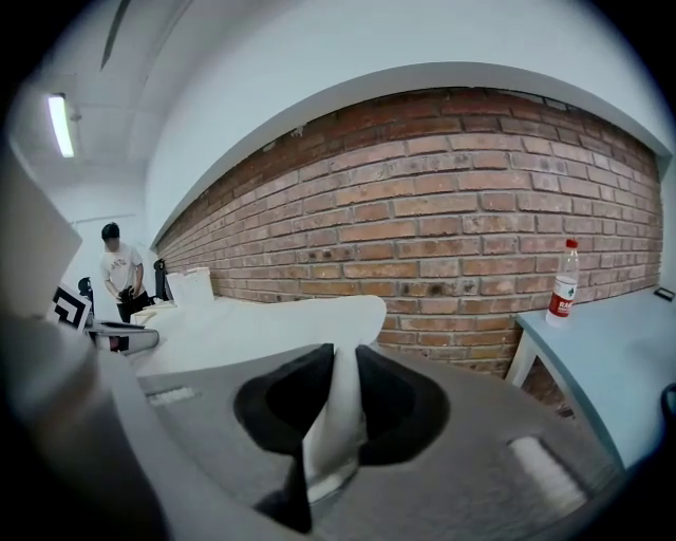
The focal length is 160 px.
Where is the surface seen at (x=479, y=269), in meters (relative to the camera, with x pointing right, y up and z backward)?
(0.387, -0.008, -0.365)

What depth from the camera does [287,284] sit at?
2.115 feet

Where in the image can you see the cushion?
(336, 414)

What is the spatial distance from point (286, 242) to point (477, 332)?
2.432 ft

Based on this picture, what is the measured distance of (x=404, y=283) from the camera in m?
0.459

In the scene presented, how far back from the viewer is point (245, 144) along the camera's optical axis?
45.7cm

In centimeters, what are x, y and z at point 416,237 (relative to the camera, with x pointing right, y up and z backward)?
(21.5, 8.5, -42.3)

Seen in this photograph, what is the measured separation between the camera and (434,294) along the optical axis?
1.406 ft

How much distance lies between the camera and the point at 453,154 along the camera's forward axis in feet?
1.070

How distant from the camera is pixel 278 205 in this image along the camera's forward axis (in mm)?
581

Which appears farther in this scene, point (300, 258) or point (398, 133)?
point (300, 258)

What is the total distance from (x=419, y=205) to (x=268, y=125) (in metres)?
0.540

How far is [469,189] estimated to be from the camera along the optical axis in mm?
333

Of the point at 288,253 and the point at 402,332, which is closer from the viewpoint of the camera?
the point at 402,332

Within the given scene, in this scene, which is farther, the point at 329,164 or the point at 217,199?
the point at 217,199

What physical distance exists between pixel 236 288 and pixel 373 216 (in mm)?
844

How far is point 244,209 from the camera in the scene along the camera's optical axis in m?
0.668

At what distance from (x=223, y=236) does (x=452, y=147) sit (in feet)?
3.571
